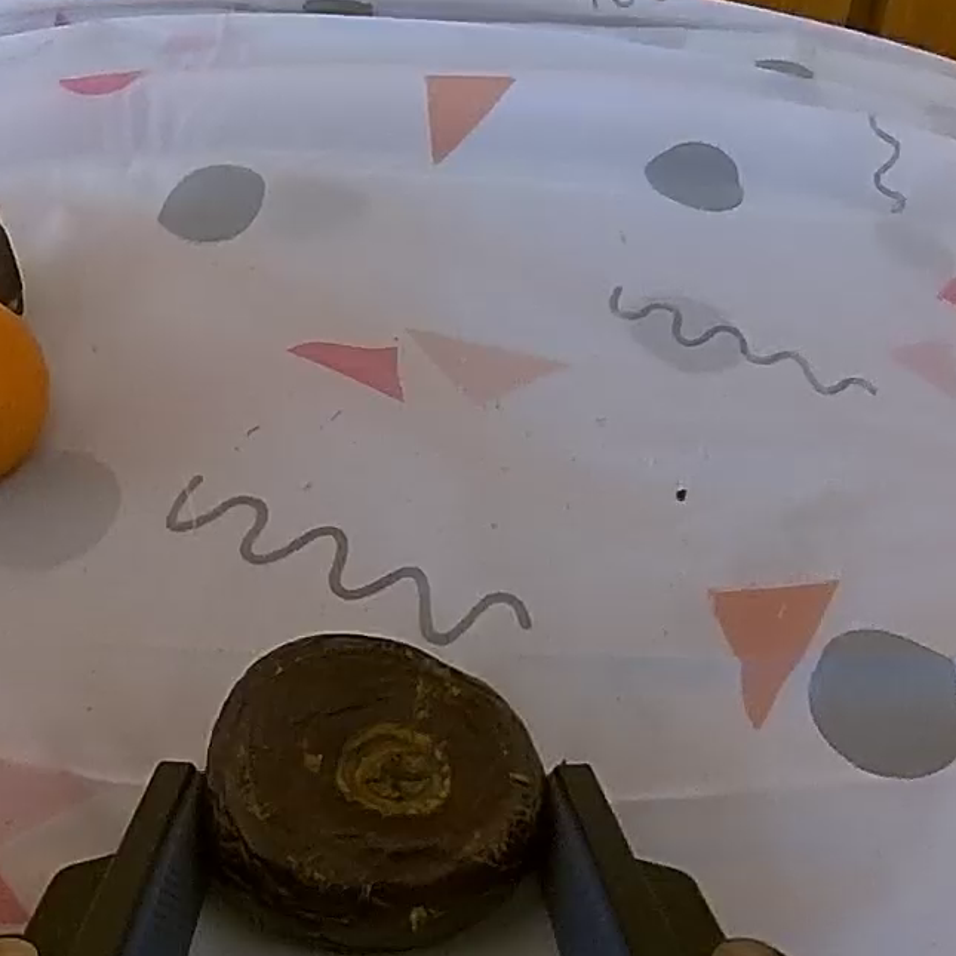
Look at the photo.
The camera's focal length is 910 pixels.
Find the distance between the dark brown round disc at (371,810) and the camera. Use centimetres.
Roughly 10.4 cm

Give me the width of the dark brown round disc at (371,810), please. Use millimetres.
Roughly 41 mm

